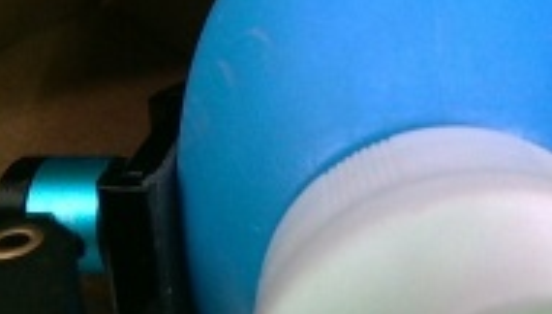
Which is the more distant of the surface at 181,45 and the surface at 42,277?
the surface at 181,45
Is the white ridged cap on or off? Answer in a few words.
It's on
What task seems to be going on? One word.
Grasping
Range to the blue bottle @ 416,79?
0.075 m
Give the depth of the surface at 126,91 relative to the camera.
0.199 m
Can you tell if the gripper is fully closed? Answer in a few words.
No, not clearly visible
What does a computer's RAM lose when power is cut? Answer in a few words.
Its stored data
